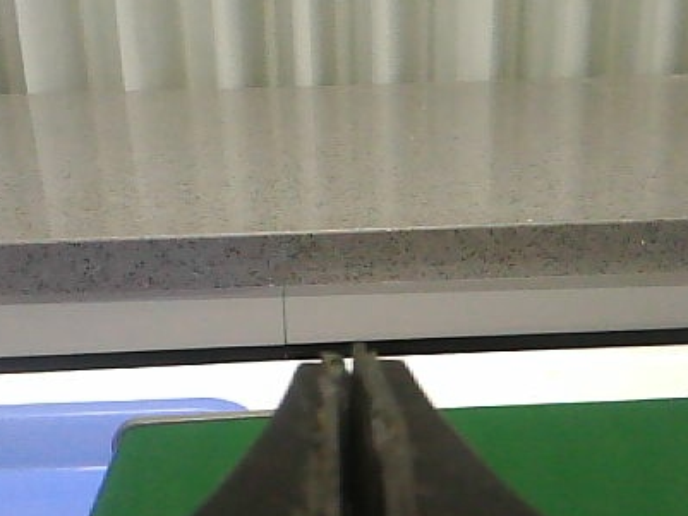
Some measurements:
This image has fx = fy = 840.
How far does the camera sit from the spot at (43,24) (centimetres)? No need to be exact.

The depth is 109 centimetres.

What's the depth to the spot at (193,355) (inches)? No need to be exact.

The depth is 24 inches.

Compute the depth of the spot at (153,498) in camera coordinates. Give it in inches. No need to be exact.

I'd estimate 14 inches.

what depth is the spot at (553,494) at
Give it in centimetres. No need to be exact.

Roughly 34 centimetres.

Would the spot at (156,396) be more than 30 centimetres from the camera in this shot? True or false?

true

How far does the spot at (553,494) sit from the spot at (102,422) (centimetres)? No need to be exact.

Estimated: 26 centimetres.

